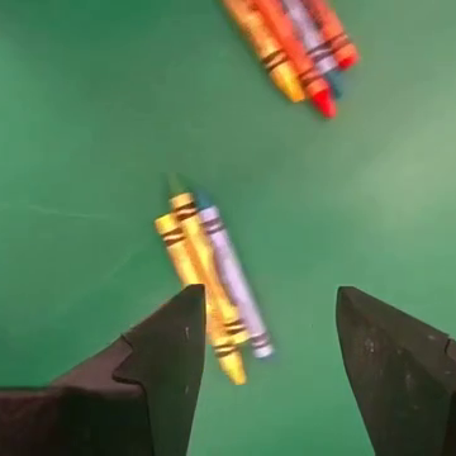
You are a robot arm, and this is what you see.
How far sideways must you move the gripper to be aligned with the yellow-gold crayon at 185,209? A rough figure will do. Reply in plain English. That's 34 millimeters left.
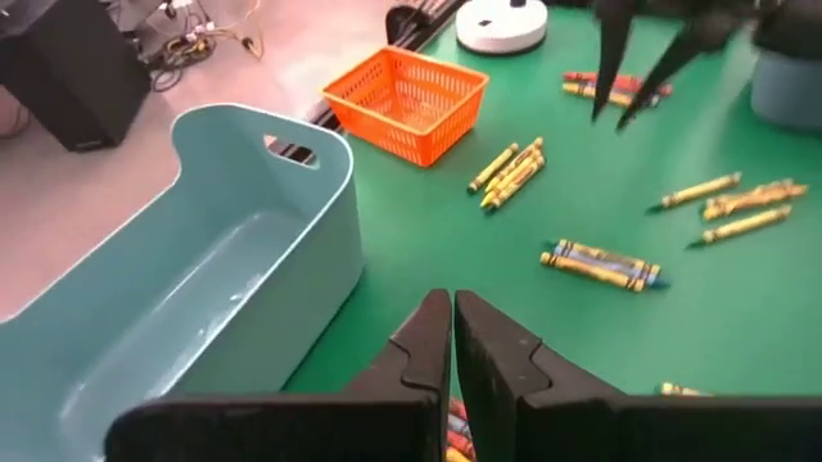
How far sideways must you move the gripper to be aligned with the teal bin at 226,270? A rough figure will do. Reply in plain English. That's 183 millimeters left.
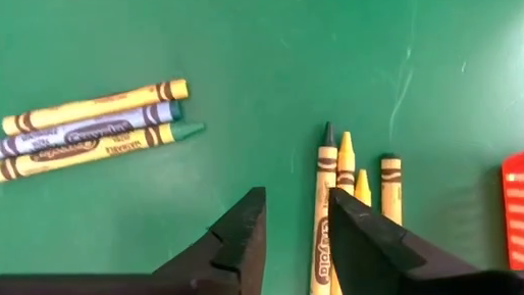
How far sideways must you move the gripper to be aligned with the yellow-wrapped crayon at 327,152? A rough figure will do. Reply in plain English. That's 15 millimeters right.
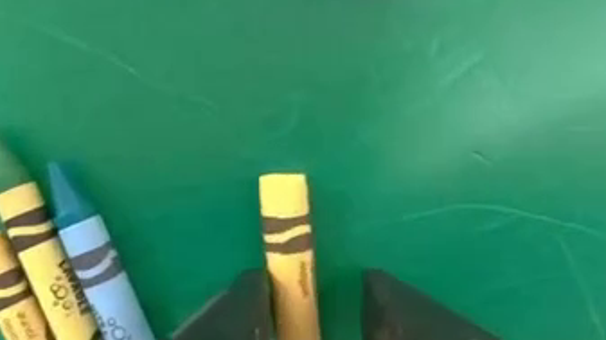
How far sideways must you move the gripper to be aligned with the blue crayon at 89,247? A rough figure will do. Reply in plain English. That's 43 millimeters left.
